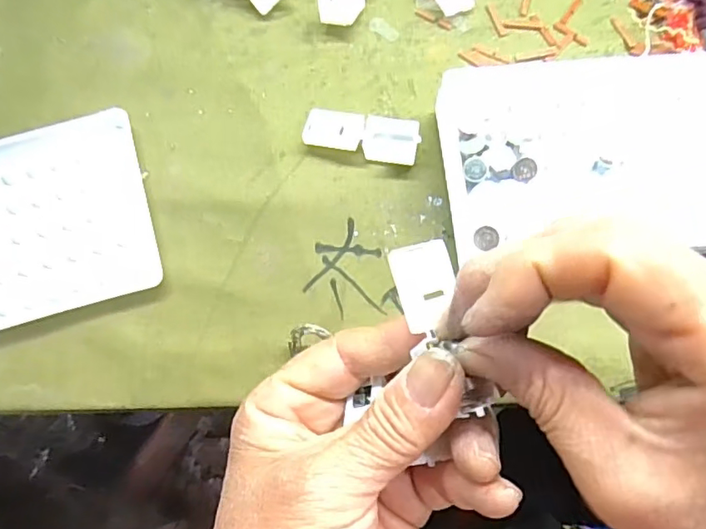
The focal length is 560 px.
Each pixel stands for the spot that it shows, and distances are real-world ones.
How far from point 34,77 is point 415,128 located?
0.672 feet

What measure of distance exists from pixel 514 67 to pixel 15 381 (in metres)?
0.272

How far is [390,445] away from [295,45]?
0.729ft

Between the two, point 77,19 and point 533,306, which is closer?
point 533,306

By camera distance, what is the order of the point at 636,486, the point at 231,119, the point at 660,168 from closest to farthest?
the point at 636,486, the point at 660,168, the point at 231,119

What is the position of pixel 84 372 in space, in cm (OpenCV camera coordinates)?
(-11.9, 4.8, 25.2)

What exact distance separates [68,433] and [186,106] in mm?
706

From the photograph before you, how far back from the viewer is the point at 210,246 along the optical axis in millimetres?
268

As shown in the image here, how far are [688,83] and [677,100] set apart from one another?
0.010 m

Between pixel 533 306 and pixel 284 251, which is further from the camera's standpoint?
pixel 284 251

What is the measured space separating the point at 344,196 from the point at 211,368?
0.101m

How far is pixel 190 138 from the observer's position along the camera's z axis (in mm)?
286

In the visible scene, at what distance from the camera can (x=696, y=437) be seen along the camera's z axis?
130mm

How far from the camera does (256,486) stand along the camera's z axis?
17.0cm

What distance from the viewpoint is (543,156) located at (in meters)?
0.254

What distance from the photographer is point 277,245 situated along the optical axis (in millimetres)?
267

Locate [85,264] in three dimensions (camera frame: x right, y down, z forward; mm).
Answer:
(-124, 0, 265)

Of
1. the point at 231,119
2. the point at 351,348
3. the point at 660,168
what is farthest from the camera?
the point at 231,119

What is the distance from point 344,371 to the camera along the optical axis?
0.191 metres

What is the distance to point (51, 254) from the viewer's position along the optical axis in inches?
10.39

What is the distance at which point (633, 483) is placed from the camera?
135mm

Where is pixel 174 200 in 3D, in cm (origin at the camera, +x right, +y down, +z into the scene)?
(-8.7, -3.1, 27.5)

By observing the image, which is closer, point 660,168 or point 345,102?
point 660,168
